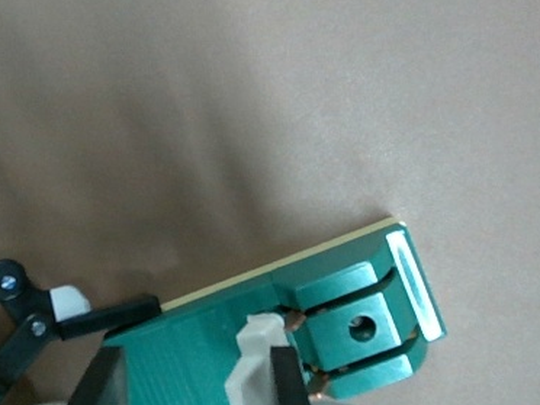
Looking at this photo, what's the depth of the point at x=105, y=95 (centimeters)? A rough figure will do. 22
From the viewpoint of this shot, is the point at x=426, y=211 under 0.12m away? Nope.
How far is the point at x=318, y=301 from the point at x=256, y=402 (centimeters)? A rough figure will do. 4
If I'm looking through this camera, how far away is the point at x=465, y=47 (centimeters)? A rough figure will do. 22
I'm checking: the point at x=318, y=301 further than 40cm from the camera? Nope.
